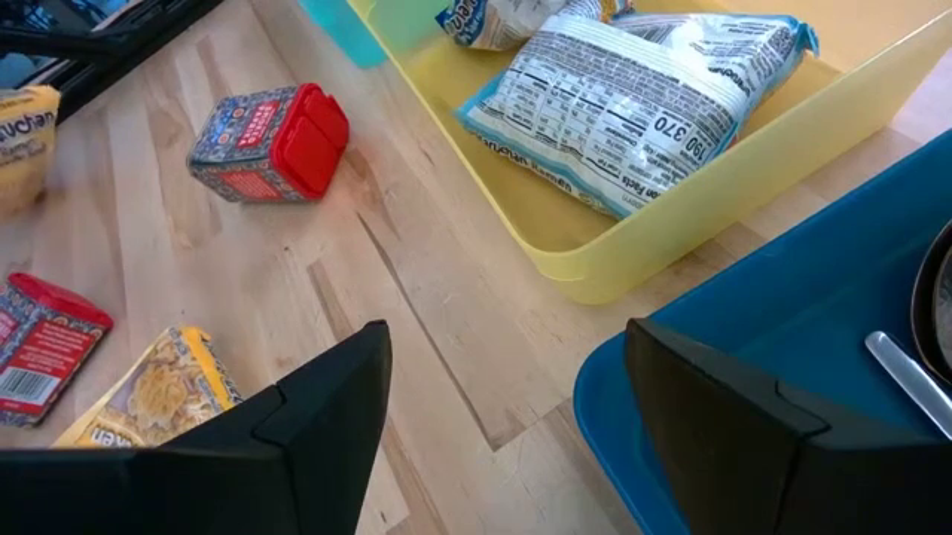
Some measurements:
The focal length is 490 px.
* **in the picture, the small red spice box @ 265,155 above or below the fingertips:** above
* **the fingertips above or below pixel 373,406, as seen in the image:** above
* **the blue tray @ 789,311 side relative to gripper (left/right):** right
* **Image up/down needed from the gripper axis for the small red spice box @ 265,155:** up
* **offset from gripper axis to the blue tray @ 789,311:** 10.6 cm to the right, 2.3 cm down
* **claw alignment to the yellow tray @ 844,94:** 11.4 cm to the right, 5.3 cm up
